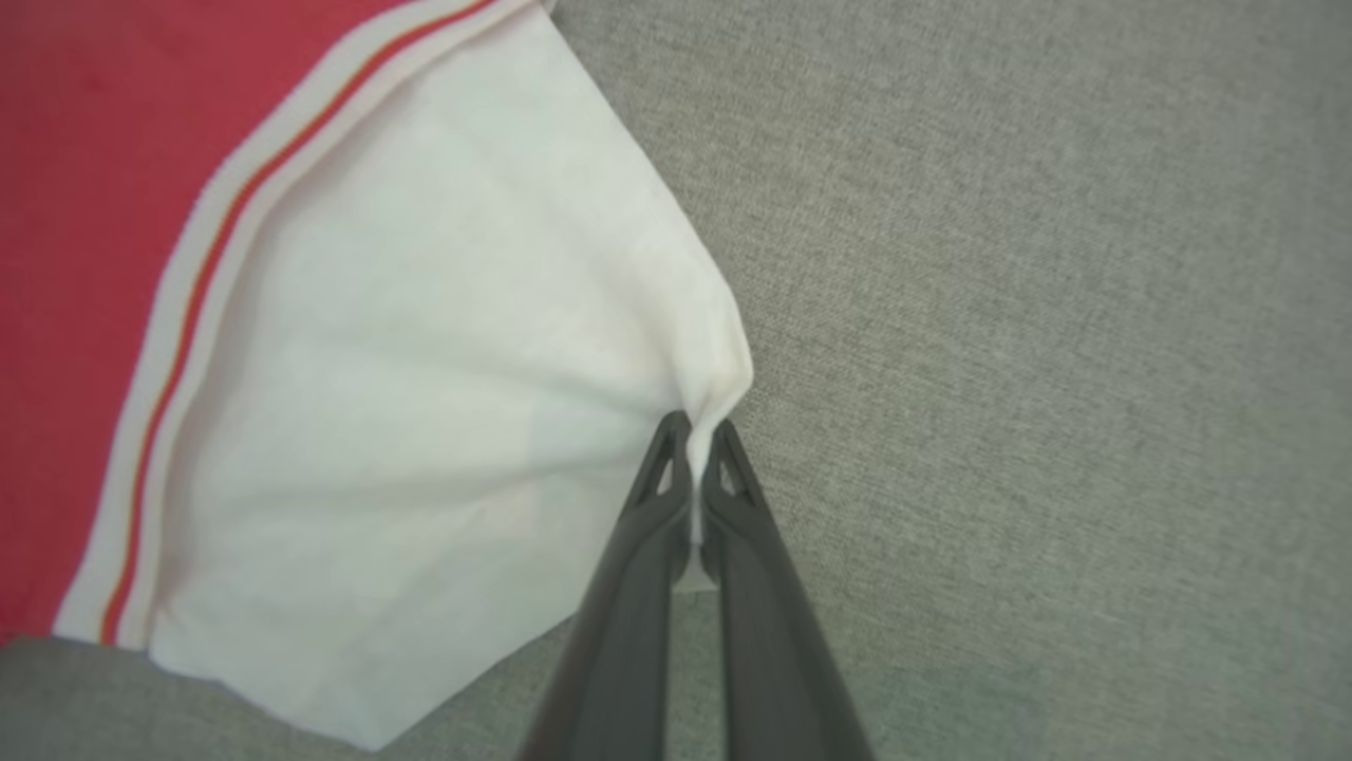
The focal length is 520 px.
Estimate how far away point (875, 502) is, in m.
0.110
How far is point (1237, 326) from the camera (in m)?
0.118
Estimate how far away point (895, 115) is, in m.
0.116
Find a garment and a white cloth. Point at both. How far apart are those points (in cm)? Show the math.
Garment: at (340, 392), depth ≈ 10.5 cm
White cloth: at (481, 315), depth ≈ 10.6 cm
Gap in the image plane ≈ 3.3 cm
Depth gap = 10.6 − 10.5 = 0.1 cm
Total distance = √(gap in the image plane² + depth gap²) = √(3.3² + 0.1²) = 3.3 cm
